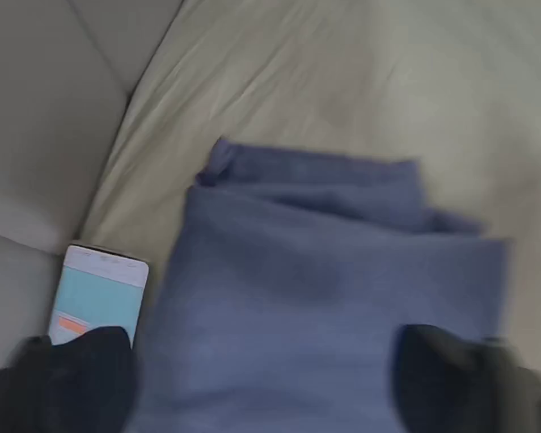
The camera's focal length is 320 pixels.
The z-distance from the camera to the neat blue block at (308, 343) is 193 mm.
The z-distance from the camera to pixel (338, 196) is 216 mm.
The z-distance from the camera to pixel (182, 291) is 201 mm.
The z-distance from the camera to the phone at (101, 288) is 206 mm.
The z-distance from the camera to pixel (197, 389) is 186 mm.
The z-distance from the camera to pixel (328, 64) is 256 mm.
